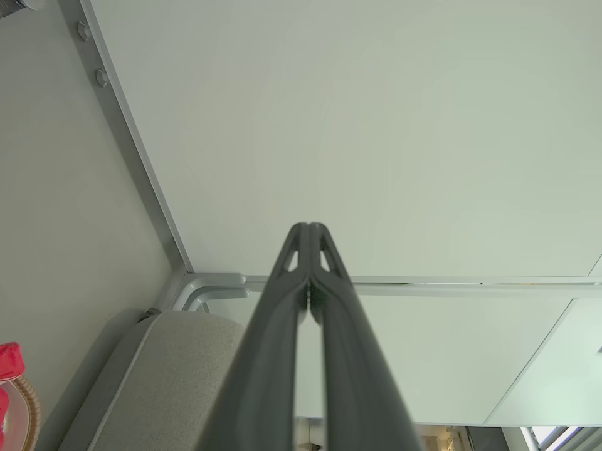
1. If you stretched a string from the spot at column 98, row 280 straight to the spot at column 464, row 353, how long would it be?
About 1131 millimetres apart.
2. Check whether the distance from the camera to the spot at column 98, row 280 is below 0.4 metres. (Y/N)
N.
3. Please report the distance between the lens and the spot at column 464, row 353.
About 1063 millimetres.
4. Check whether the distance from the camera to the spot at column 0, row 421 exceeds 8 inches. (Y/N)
Y.
